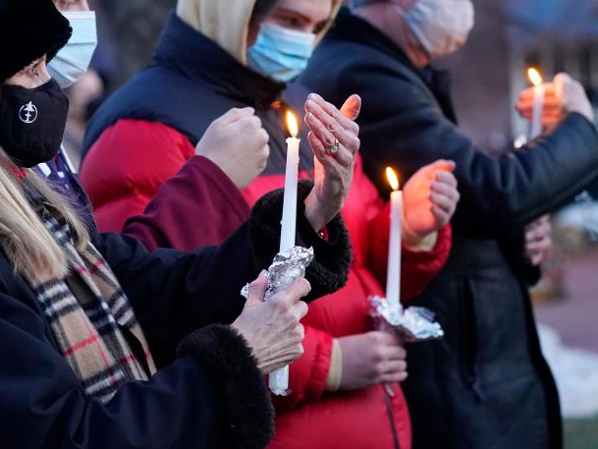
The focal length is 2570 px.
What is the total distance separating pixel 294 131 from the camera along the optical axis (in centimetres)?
471

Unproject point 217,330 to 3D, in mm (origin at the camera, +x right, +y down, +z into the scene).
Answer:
(-137, 179, 4326)

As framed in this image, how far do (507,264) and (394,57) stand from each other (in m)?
0.68

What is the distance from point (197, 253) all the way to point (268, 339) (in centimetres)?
90

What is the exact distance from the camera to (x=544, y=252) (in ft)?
25.2

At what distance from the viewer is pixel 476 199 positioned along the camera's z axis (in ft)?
22.6

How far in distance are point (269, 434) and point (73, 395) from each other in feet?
1.40

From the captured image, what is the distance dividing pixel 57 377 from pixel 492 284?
10.9 feet

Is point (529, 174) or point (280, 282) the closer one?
point (280, 282)

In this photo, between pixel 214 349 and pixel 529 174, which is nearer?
pixel 214 349

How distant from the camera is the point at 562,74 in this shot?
7865mm

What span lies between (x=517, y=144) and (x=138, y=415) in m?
3.45

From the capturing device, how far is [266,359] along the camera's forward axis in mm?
4343

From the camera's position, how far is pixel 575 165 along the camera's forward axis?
7075 mm

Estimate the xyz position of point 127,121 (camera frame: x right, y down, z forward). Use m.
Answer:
(-0.42, -0.25, 6.24)

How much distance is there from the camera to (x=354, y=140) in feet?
16.0

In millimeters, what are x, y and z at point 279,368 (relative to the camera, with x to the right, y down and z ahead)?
(-34, 251, 4460)

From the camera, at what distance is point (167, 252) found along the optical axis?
528 centimetres

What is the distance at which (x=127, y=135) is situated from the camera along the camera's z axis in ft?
20.2

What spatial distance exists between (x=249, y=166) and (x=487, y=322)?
5.53ft

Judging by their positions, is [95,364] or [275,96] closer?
[95,364]
